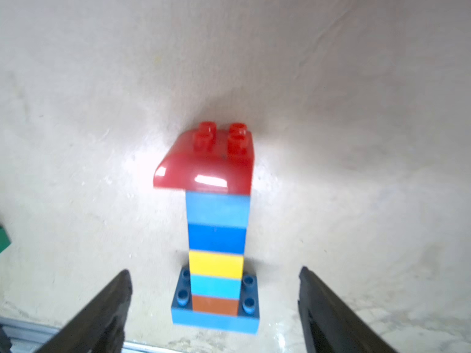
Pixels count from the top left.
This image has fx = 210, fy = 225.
Input: Is the gripper lined up with the light blue lego brick seen at 211,210 to within 1.1 cm?
Output: No.
Input: Side offset from my fingertips to the lego tower seen at 206,164? Use a full sentence.
Output: Measured left/right from the fingertips, the lego tower seen at 206,164 sits 0.5 cm to the left.
Input: How far to go forward till I'm level with the lego tower seen at 206,164? Use a full sentence.
Output: The remaining forward travel before the fingers are even with the lego tower seen at 206,164 is 2.0 cm.
Input: How far in the gripper's pointing direction does the light blue lego brick seen at 211,210 lie beyond the fingertips? Use a full sentence.
Output: To be level with the light blue lego brick seen at 211,210, the gripper must still advance 2.2 cm.
